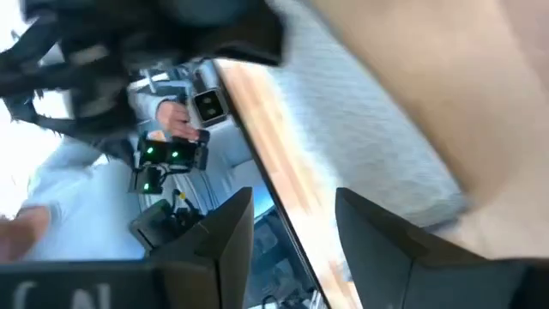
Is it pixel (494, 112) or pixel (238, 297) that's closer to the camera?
Pixel (238, 297)
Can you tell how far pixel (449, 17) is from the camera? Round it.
Approximately 11 cm
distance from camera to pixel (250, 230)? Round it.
Approximately 9 cm
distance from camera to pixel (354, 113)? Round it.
Approximately 18 cm
